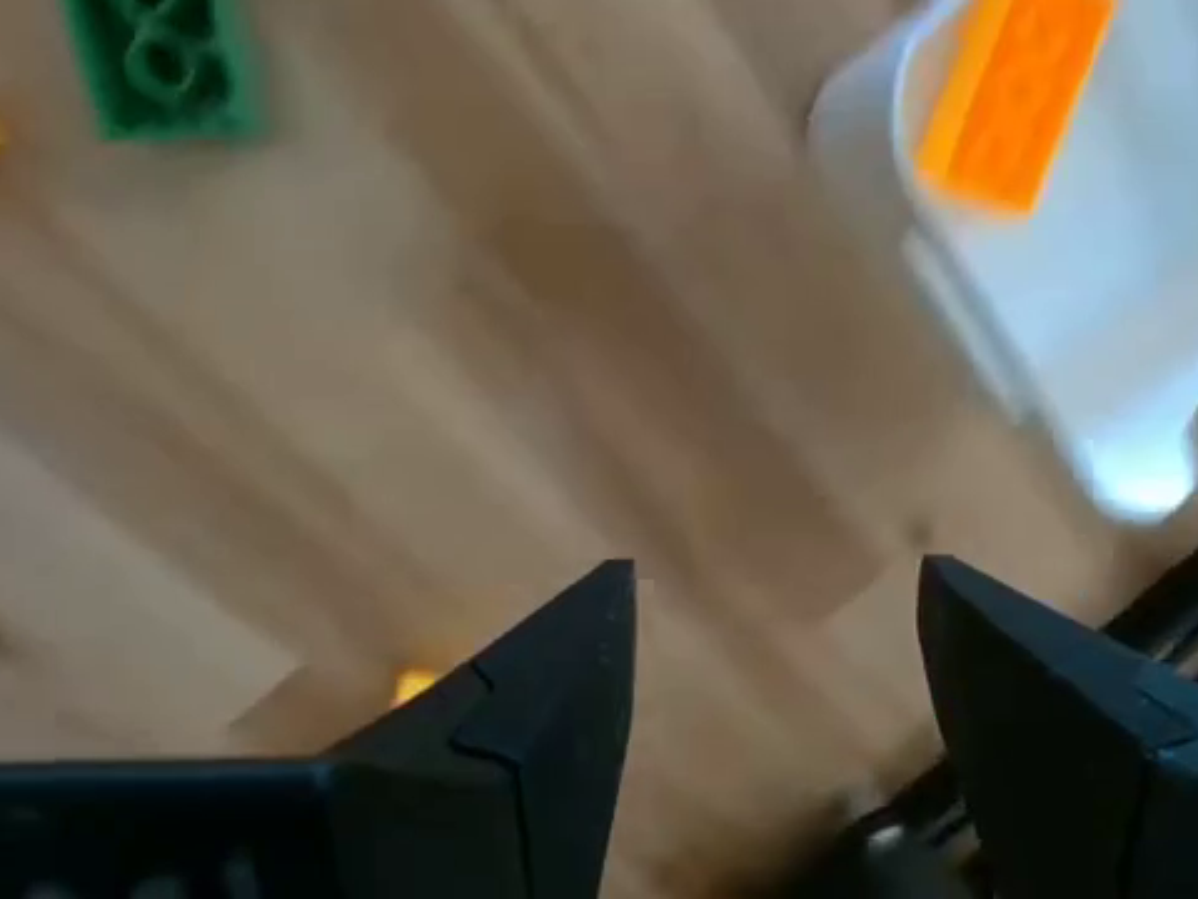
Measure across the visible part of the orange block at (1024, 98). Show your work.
Real size: about 3.7 cm
Endpoints: (949, 73), (1072, 114)
Apparent size = sqrt((1072 - 949)^2 + (114 - 73)^2) = 130 px
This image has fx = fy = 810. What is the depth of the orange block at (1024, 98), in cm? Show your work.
Distance from the camera = focal length * real size / apparent size = 810 * 3.7 / 130 = 23.1 cm
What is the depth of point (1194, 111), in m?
0.26
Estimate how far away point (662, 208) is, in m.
0.24
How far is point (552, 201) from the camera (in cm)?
23.1
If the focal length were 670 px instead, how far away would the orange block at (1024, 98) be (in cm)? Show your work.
Distance from the camera = focal length * real size / apparent size = 670 * 3.7 / 130 = 19.1 cm
